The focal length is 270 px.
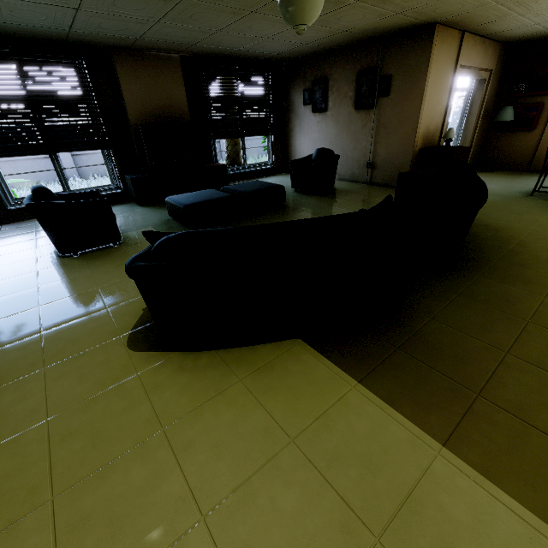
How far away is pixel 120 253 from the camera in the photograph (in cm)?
369

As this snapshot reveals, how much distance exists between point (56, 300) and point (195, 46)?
17.8 ft

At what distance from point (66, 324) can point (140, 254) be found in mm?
1270

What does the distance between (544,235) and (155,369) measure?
474 cm

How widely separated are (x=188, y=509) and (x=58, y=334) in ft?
6.05

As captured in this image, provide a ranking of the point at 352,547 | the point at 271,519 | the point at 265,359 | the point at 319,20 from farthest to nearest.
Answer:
1. the point at 319,20
2. the point at 265,359
3. the point at 271,519
4. the point at 352,547

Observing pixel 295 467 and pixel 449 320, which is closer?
pixel 295 467

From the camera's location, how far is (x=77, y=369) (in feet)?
6.27

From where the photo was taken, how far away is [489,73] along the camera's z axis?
649cm

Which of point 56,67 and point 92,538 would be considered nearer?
point 92,538

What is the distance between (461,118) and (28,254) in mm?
10610

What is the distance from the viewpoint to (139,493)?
4.08ft

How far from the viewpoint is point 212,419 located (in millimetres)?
1537

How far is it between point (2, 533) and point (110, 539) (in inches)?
18.6

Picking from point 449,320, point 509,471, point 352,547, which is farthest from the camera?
point 449,320

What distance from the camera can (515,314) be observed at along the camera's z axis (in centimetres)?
220

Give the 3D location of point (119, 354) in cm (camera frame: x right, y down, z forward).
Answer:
(-114, 59, 202)

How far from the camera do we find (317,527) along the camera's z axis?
111cm

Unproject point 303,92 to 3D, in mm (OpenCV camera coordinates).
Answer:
(785, -4812, 7281)

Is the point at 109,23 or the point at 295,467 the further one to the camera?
the point at 109,23

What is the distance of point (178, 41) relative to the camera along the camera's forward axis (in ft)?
16.3

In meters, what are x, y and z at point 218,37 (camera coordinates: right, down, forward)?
(-0.98, -4.20, 4.86)

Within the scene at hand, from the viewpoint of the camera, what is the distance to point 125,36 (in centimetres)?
455
